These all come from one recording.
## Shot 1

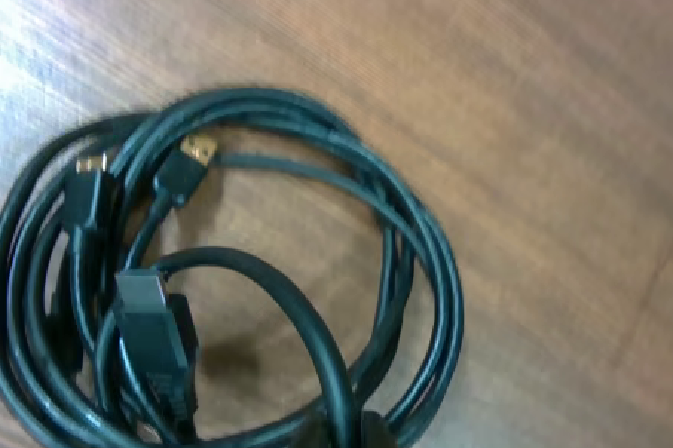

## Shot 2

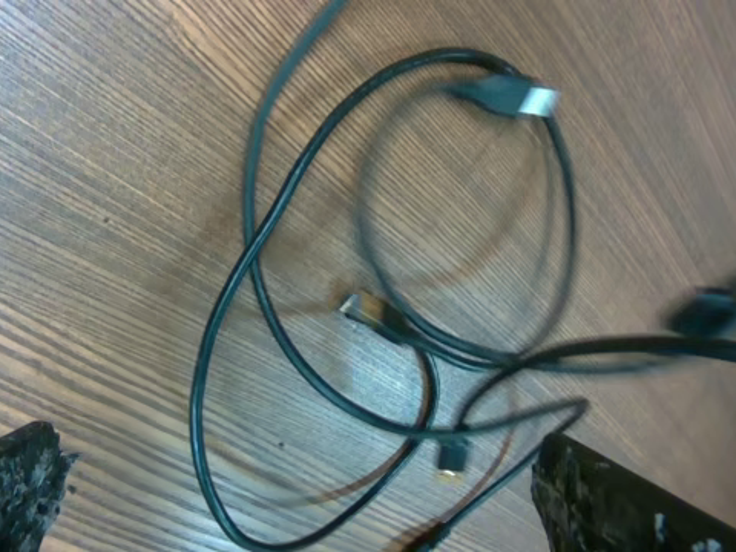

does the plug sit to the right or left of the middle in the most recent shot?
right
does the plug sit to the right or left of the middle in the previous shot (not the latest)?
left
